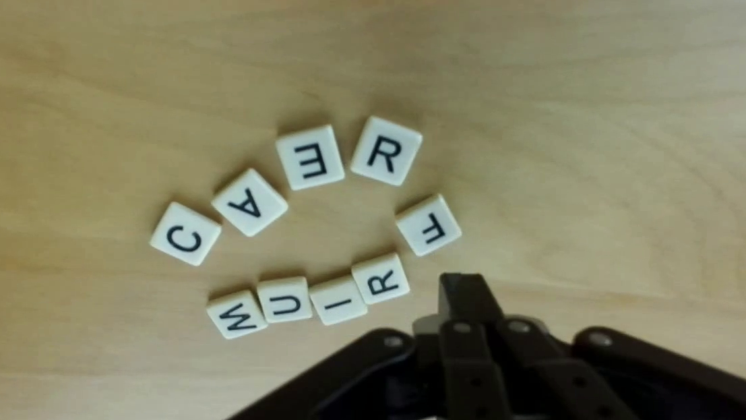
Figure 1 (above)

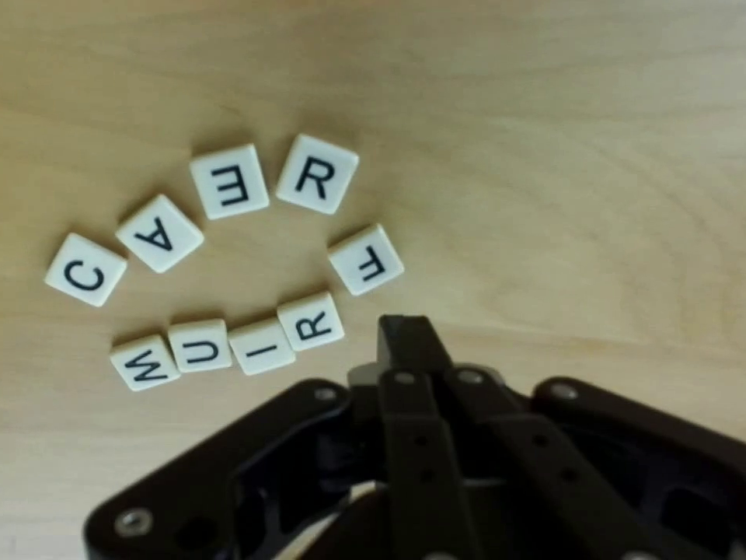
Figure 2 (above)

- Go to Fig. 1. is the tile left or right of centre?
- left
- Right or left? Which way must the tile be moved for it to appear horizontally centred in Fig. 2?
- right
